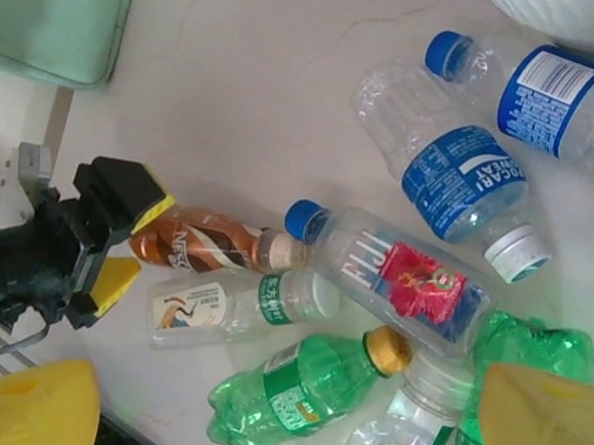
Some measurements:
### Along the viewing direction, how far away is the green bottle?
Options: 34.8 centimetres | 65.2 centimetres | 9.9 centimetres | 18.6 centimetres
34.8 centimetres

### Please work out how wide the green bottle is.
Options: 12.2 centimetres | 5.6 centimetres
5.6 centimetres

